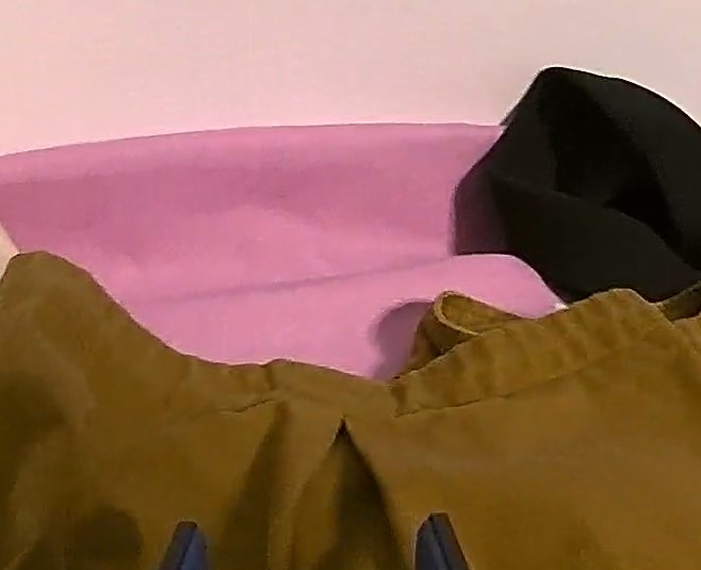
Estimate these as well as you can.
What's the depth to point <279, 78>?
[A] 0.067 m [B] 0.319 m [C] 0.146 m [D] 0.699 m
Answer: B
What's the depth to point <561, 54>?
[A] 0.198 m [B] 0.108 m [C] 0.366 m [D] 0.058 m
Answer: C
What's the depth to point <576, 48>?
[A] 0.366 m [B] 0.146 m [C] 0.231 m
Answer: A
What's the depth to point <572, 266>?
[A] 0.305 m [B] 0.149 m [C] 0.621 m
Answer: A
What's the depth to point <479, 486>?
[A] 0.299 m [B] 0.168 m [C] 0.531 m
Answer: B
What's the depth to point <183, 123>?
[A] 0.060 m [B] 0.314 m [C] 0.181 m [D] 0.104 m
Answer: B
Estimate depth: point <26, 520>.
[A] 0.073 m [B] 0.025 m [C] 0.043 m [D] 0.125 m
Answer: D
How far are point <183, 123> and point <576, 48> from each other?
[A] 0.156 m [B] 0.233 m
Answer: B
